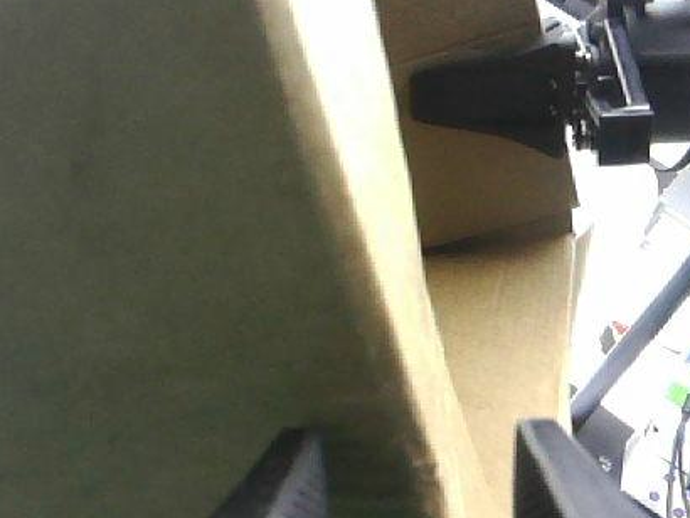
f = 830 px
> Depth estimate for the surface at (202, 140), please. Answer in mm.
Roughly 100 millimetres.
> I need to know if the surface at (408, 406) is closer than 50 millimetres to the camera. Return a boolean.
False
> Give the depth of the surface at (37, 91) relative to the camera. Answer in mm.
Roughly 101 millimetres.
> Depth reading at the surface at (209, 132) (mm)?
Roughly 99 millimetres.
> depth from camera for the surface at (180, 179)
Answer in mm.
Roughly 103 millimetres.
